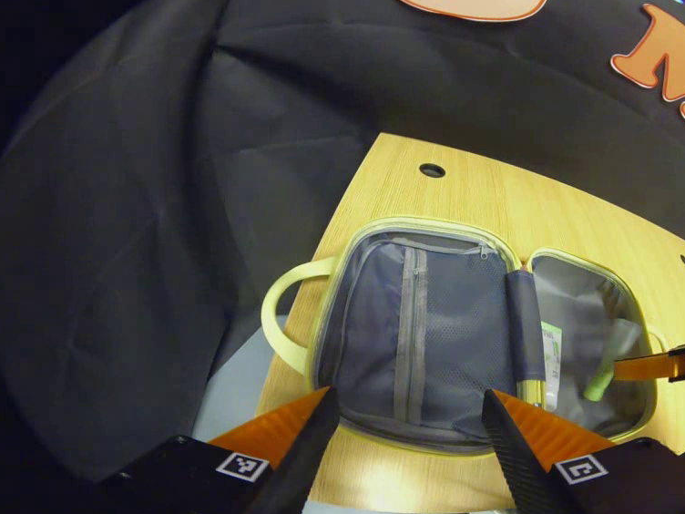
viewer distance to the spot at pixel (x=332, y=126) = 660 millimeters
viewer distance to the spot at pixel (x=347, y=133) = 670 millimeters
viewer distance to the spot at pixel (x=515, y=149) = 551 millimeters
viewer distance to the spot at pixel (x=403, y=350) = 288 millimeters
viewer distance to the spot at pixel (x=544, y=278) = 344 millimeters
viewer distance to the spot at pixel (x=436, y=116) = 557 millimeters
